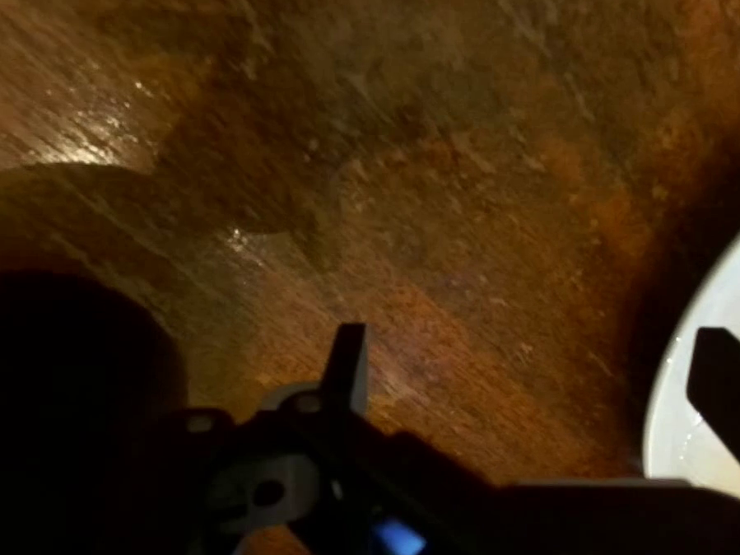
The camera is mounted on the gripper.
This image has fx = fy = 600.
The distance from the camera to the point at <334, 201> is 0.179m.
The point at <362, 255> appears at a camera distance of 0.189m.
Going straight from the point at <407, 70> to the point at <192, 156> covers 0.063m.
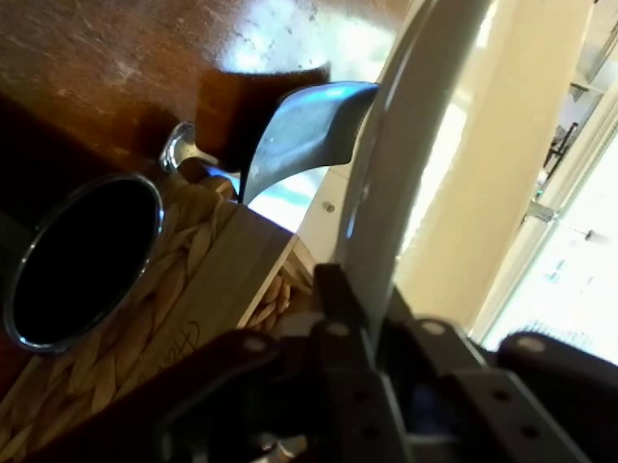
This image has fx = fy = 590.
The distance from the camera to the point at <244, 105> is 0.487m.
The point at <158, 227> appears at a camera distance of 0.258m.
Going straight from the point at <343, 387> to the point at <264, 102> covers 0.443m.
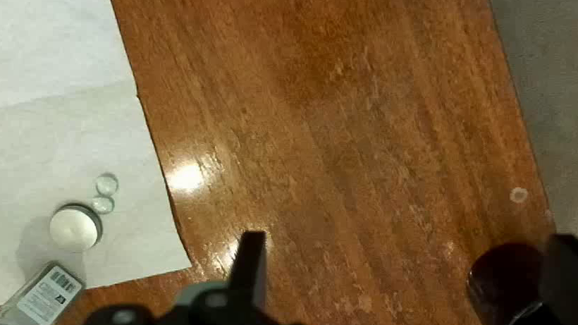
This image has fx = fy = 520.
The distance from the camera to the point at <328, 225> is 0.460m.
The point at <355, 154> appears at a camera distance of 0.443m.
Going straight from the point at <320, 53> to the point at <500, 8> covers 0.869m.
